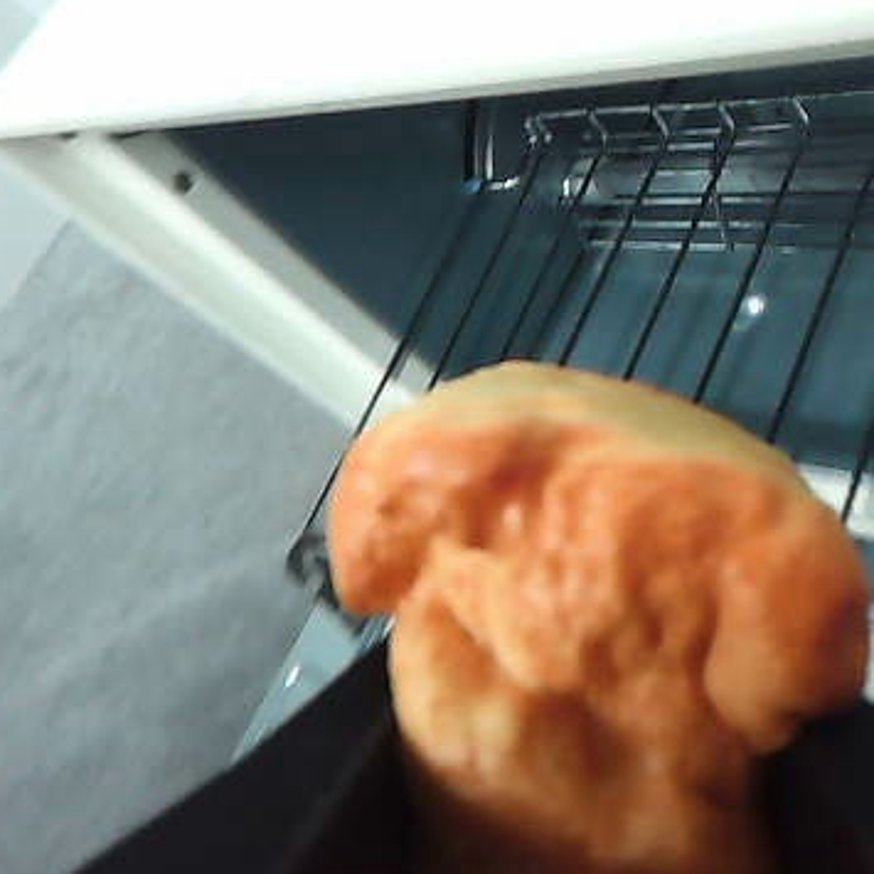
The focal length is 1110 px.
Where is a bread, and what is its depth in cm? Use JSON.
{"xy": [626, 599], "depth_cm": 8.4}
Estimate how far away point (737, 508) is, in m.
0.089
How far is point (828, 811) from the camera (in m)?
0.082
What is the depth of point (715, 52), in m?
0.131
